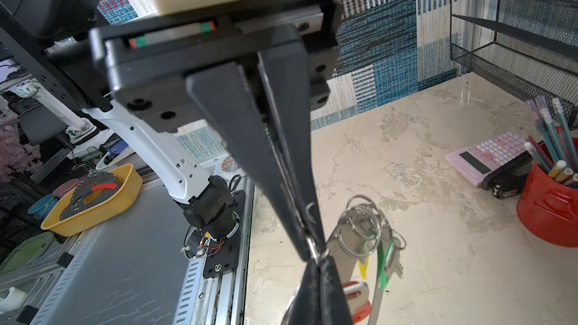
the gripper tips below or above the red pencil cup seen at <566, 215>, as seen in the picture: Below
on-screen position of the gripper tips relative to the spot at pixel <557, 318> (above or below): Above
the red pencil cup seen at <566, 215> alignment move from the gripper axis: Right by 12.6 inches; down by 5.0 inches
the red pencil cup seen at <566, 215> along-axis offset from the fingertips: 6.5 inches
